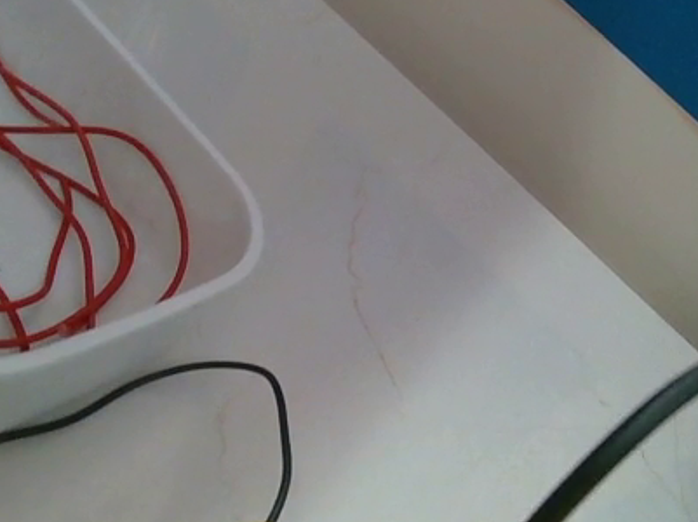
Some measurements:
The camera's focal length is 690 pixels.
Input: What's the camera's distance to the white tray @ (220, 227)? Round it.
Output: 29 centimeters.
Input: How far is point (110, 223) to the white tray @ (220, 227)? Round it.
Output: 6 centimeters.
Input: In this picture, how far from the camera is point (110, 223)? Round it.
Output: 32 centimeters.
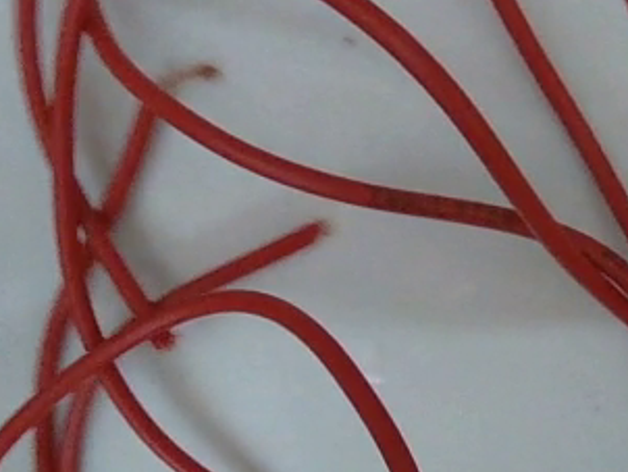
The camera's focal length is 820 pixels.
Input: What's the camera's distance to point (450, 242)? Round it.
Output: 12 centimeters.
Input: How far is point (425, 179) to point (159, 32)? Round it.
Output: 5 centimeters.
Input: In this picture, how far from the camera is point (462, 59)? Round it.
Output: 12 centimeters.
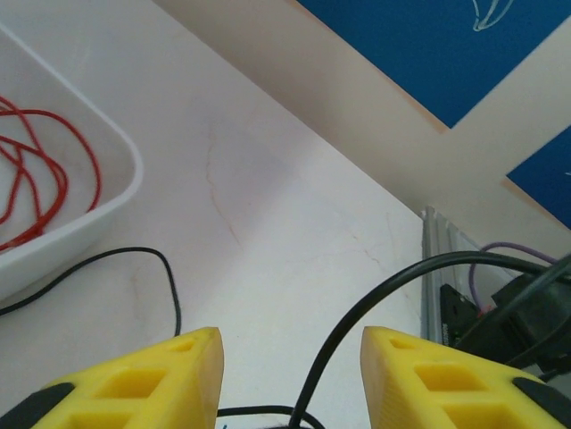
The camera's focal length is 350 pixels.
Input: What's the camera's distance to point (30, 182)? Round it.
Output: 24 centimeters.
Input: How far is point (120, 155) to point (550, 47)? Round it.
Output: 59 centimeters.
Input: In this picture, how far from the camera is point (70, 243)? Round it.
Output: 19 centimeters.
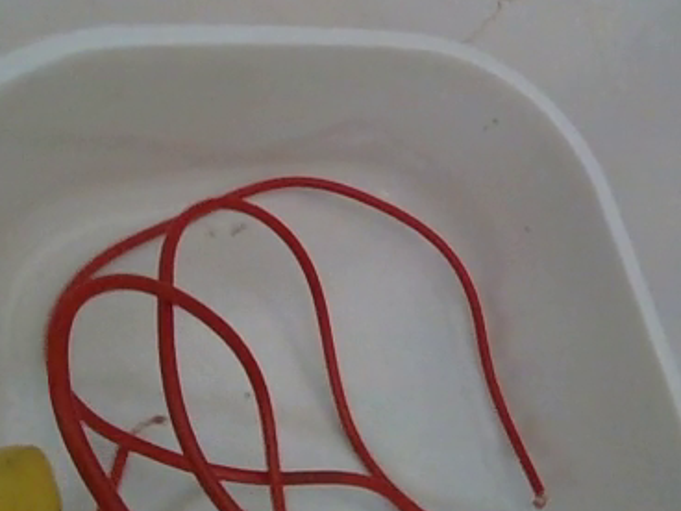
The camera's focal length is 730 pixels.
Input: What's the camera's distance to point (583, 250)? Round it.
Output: 19 centimeters.
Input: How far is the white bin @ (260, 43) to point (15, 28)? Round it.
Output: 9 centimeters.
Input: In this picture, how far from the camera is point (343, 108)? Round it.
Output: 20 centimeters.
